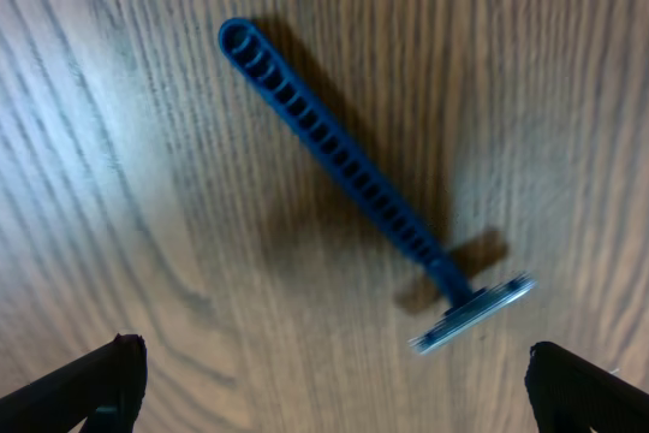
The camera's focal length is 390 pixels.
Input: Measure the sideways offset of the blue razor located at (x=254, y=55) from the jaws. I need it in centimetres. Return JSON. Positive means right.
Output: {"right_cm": -2.1}
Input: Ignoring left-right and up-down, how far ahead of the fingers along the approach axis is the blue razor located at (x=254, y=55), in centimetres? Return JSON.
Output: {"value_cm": 3.7}
